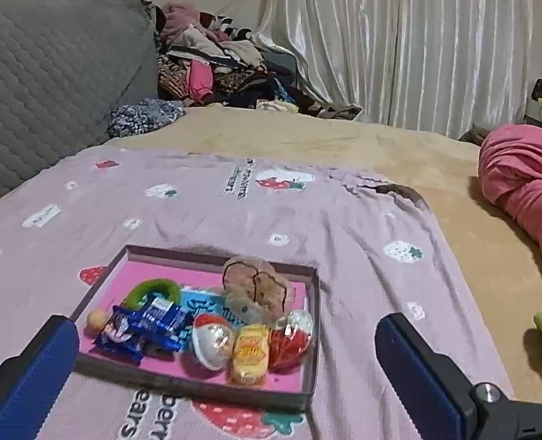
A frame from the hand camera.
[INFO] the point at x=474, y=327 range from camera: 46 cm.
[INFO] proximity winner the point at x=511, y=41 vs the point at x=48, y=336: The point at x=48, y=336.
[INFO] more remote of the point at x=62, y=205 and the point at x=460, y=87: The point at x=460, y=87.
[INFO] estimated depth of the point at x=381, y=98: 255 cm.
[INFO] the point at x=117, y=0 depth from viewpoint: 148 cm.
[INFO] d(the point at x=117, y=0, the point at x=62, y=205): 140 cm.
